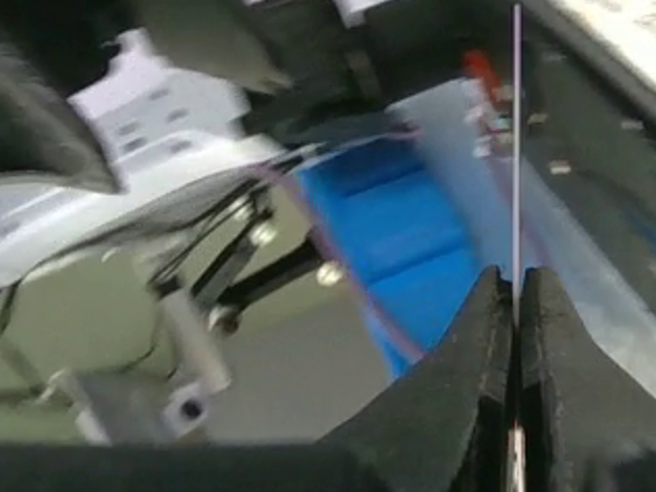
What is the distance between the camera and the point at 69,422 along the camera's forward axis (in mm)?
959

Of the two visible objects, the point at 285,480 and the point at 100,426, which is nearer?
the point at 285,480

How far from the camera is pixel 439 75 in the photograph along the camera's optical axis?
0.561 meters

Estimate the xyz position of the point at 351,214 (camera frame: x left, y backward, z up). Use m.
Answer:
(-0.028, -0.939, 0.033)

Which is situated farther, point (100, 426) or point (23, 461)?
point (100, 426)

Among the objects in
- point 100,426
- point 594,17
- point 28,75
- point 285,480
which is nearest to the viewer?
point 285,480

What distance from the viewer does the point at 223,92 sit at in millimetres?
542

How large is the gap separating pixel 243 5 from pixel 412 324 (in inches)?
28.54

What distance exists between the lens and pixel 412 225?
35.49 inches

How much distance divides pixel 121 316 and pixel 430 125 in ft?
1.310

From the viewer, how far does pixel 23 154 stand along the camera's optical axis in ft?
0.702

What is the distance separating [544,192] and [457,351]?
0.473 metres

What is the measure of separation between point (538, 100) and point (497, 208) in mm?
227

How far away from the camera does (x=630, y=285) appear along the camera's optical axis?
0.473m

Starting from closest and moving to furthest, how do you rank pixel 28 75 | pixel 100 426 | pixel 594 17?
pixel 28 75 < pixel 594 17 < pixel 100 426

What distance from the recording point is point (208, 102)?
1.779 ft

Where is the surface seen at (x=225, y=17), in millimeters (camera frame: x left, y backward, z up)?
(22, -202, 50)

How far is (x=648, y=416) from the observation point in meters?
0.082

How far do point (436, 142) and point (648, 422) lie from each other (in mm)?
784

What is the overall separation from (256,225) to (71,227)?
1.038m

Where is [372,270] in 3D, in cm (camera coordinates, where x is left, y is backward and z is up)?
(-4.6, -87.5, -2.3)

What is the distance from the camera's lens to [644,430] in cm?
7.8
